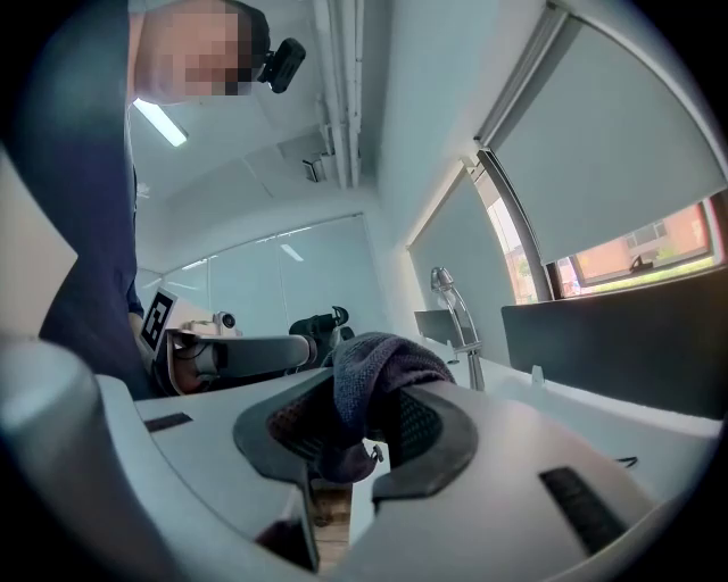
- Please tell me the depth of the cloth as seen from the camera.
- 0.08 meters.
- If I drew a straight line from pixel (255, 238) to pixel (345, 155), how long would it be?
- 1.61 meters.
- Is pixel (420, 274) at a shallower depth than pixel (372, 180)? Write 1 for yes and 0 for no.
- 1
